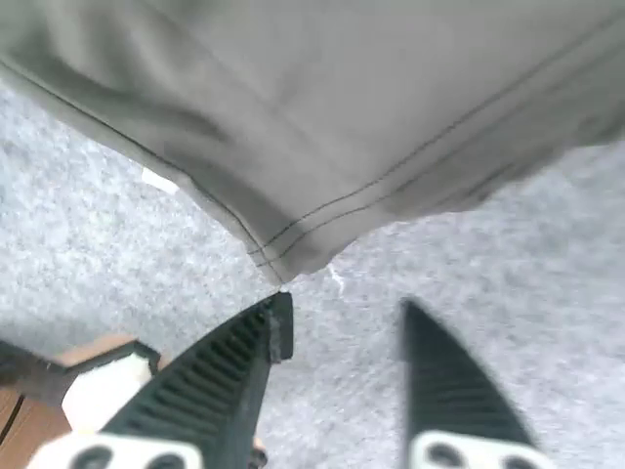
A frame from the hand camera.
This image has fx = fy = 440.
How far away does the point at (314, 25) sit from the point where this was shot?
roughly 0.14 metres

Tell me the distance from the camera to the point at (59, 125).
roughly 0.18 metres

Range to the dark shirt at (294, 117)?
roughly 0.16 metres

What is the depth separation between the point at (327, 51) and the point at (330, 178), the farther of the two?
roughly 0.03 metres

closest to cam between the point at (437, 229) and the point at (425, 321)?
the point at (425, 321)

Distance of the point at (198, 110) from the lens?
roughly 0.16 metres

